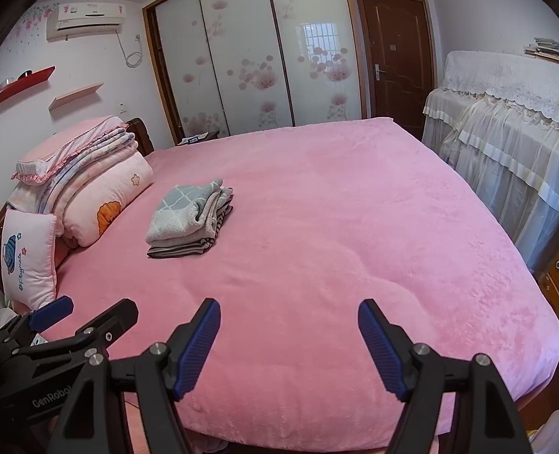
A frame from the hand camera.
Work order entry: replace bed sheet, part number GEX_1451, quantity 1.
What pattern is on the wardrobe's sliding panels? They have a reddish floral pattern on a pale background.
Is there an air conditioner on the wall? Yes, there is.
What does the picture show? A bedroom with a large bed covered in a pink sheet, stacked pillows and folded cloth on it, a wardrobe behind it, and black gripper parts in the foreground.
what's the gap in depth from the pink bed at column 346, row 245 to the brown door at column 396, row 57 150.8 cm
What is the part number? The part number is GEX_1451.
